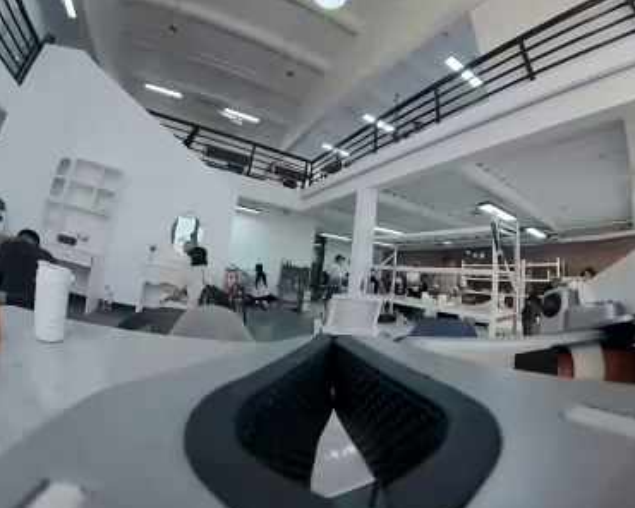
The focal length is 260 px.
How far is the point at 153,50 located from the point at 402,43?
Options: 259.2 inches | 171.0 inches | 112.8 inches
259.2 inches
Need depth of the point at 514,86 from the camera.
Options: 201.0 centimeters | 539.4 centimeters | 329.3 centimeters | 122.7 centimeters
201.0 centimeters
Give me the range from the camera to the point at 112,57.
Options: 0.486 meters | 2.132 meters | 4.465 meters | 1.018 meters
4.465 meters
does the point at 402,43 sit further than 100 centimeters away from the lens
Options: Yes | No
Yes
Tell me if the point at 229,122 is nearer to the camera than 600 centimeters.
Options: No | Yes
No
